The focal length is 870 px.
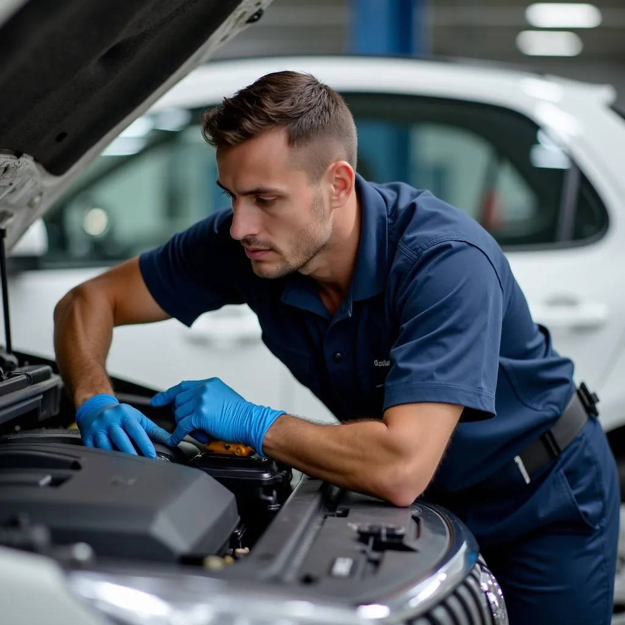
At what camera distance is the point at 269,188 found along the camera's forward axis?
4.99ft

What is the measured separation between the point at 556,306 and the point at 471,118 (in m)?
0.69

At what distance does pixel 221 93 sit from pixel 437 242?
1429mm

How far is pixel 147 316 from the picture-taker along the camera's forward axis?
203 cm

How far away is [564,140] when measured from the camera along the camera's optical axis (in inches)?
108

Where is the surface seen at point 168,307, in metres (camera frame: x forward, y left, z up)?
(2.02, 0.33, 0.01)

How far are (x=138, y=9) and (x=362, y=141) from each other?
204 cm

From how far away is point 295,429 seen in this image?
4.77ft

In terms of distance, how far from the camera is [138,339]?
2.68m

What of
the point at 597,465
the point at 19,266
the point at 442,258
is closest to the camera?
the point at 442,258

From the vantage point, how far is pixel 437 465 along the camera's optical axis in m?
1.48

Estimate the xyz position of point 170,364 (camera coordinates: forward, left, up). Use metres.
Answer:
(2.68, 0.44, -0.16)

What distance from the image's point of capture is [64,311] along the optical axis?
1990 mm

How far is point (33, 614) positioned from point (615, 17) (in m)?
13.4

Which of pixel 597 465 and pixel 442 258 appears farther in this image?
pixel 597 465

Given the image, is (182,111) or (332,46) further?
(332,46)

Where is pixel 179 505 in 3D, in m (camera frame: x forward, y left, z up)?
(1.15, 0.18, -0.25)

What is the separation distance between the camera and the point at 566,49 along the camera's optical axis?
47.7ft

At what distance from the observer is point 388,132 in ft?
10.0

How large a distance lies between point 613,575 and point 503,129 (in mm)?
1558

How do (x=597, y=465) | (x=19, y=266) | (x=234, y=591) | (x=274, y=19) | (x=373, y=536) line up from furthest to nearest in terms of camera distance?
(x=274, y=19) → (x=19, y=266) → (x=597, y=465) → (x=373, y=536) → (x=234, y=591)

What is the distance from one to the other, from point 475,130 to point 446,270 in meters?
1.53

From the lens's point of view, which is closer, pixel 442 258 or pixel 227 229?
pixel 442 258
